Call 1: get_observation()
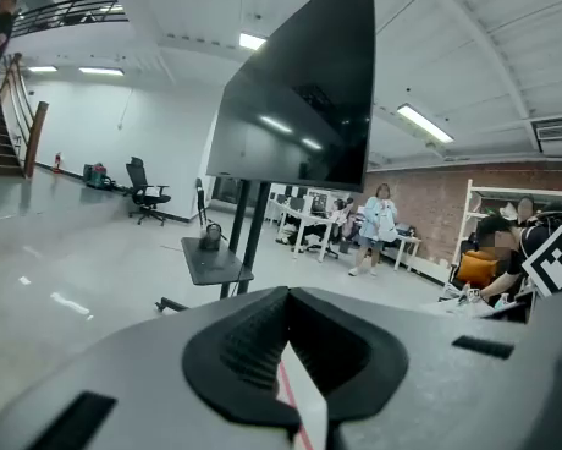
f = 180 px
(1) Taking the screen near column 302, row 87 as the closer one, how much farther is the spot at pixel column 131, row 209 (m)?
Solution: 2.40
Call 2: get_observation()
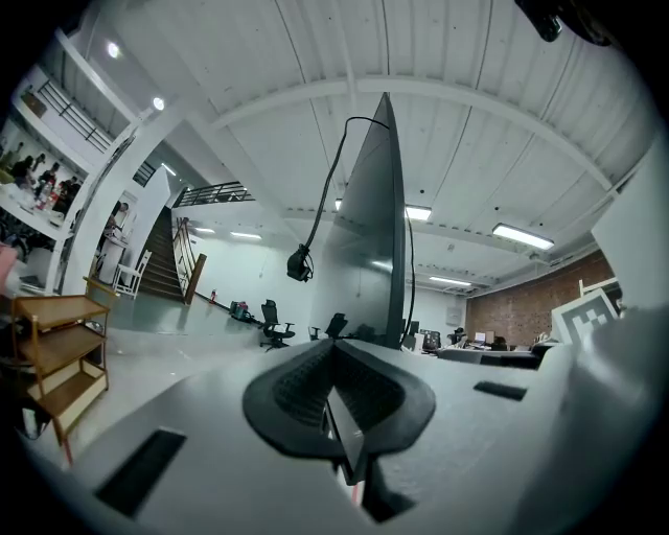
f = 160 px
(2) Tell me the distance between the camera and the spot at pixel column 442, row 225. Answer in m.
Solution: 2.34
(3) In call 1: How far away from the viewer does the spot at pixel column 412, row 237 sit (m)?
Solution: 3.52
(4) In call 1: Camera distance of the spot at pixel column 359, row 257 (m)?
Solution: 3.11
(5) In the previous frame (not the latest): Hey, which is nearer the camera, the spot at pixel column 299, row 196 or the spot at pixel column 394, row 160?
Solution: spot at pixel column 299, row 196
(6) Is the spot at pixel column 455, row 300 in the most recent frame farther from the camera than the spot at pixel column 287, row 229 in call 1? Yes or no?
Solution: Yes.
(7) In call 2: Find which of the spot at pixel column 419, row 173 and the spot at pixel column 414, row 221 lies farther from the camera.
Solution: spot at pixel column 414, row 221
